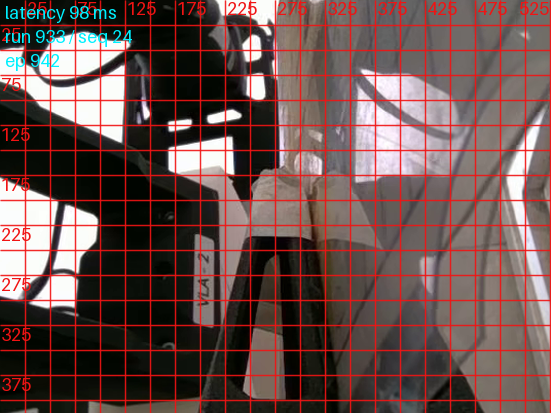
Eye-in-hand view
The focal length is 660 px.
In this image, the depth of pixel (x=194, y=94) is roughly 23.1in.
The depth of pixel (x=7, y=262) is 60.2in.
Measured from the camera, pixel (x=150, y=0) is 19.6in away.
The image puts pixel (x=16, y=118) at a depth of 9.2in.
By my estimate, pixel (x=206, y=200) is 11.4in from the camera.
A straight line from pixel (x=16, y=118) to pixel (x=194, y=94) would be 14.2in long.
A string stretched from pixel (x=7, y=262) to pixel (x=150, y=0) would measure 47.2in.
